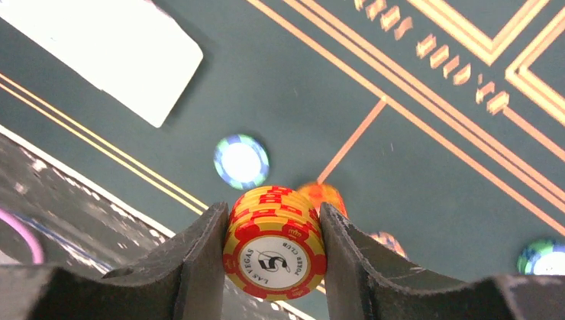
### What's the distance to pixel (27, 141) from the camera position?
about 267 mm

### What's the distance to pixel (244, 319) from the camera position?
about 307 mm

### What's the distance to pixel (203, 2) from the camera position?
about 221 mm

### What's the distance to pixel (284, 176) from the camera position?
about 256 mm

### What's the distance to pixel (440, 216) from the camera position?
about 255 mm

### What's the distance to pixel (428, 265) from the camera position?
about 270 mm

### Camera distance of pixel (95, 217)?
about 284 mm

